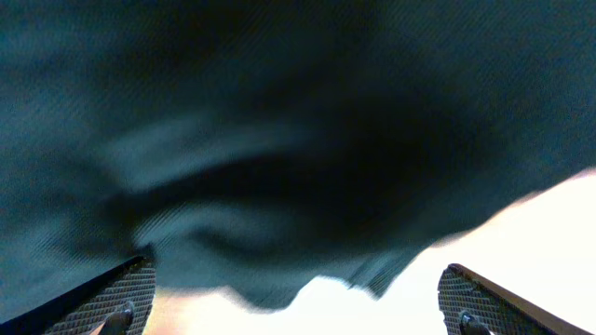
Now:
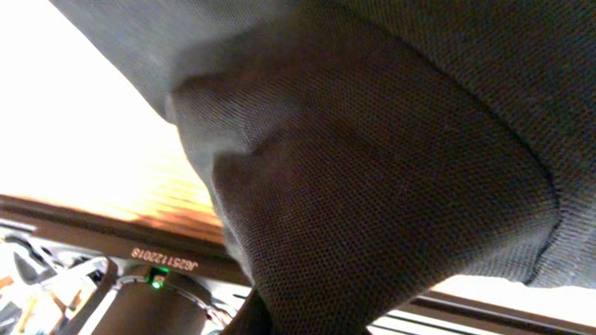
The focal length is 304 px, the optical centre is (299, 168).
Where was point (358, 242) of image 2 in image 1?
moved
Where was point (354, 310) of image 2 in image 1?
on the gripper
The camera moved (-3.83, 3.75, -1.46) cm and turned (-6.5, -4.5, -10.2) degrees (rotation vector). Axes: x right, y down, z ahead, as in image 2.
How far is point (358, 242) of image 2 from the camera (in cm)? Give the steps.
In image 1: it moved, so can't triangulate
Depth by eye: about 7.9 cm
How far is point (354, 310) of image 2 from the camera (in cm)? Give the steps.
In image 1: it moves with the camera, so can't triangulate
Depth by eye: about 7.3 cm
